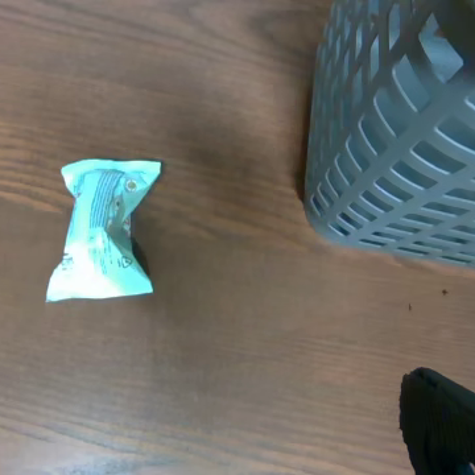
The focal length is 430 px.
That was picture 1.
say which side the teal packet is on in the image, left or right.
Left.
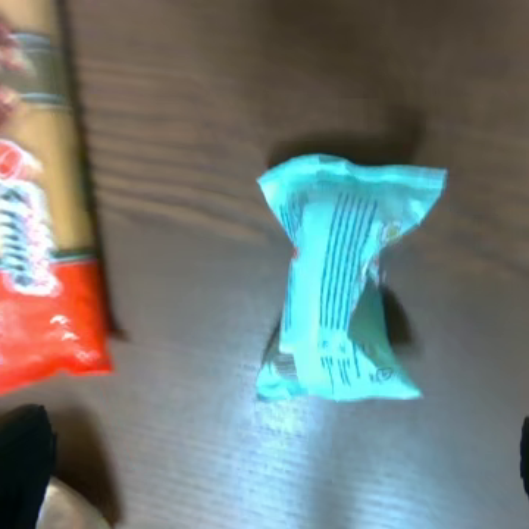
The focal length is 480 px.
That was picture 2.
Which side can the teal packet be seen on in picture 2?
Right.
